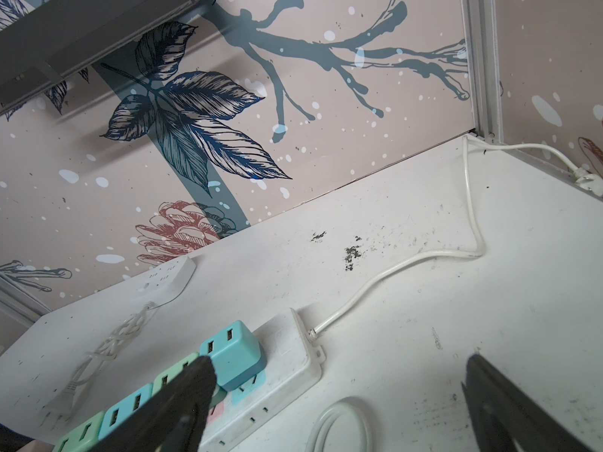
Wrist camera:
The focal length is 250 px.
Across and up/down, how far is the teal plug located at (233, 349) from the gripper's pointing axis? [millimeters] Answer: 89 mm to the left and 103 mm down
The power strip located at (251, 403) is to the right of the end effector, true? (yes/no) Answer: no
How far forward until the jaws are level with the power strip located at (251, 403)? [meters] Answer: about 0.069 m
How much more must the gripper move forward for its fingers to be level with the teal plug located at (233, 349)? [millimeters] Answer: about 88 mm
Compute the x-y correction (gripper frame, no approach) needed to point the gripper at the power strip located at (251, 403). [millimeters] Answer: 75 mm to the left and 143 mm down
